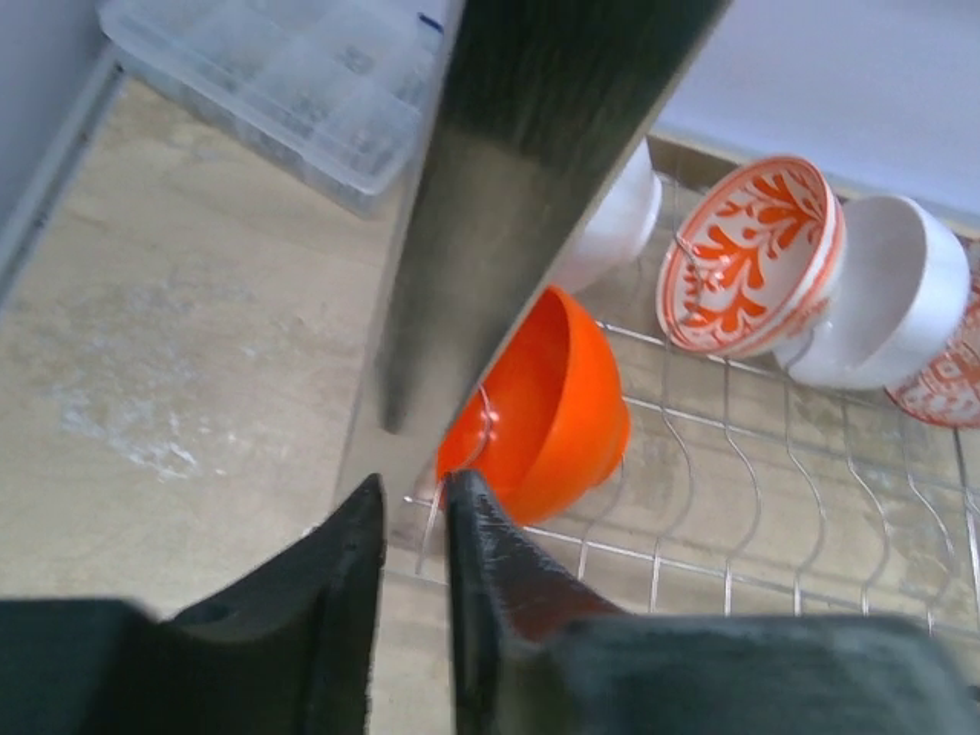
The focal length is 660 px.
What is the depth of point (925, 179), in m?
0.53
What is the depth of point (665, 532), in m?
0.38
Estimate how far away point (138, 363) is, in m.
0.35
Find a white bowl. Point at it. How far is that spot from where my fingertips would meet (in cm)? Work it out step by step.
Where the fingertips would meet: at (425, 485), depth ≈ 14.8 cm
White bowl: at (885, 329), depth ≈ 33.6 cm
Ahead = object depth - fingertip depth = 33.6 - 14.8 = 18.8 cm
Right of the fingertips ≈ 22.7 cm
Down from the fingertips ≈ -4.8 cm
Straight-line distance = sqrt(ahead^2 + right^2 + down^2) = sqrt(18.8^2 + 22.7^2 + (-4.8)^2) = 29.9 cm
